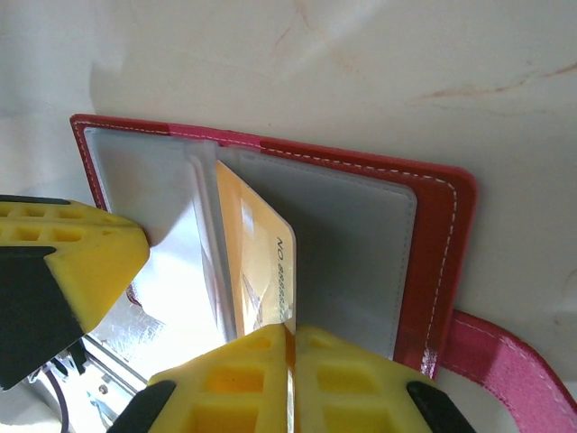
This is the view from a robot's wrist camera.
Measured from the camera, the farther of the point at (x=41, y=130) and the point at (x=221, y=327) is the point at (x=41, y=130).
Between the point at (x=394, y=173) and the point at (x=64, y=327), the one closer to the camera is the point at (x=394, y=173).
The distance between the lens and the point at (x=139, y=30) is 116 mm.
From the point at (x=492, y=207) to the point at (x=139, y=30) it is 118 mm.
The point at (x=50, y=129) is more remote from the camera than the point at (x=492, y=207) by 100 mm.
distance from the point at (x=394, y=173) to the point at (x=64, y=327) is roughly 122 mm
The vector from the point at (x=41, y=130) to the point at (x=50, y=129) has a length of 12 mm.
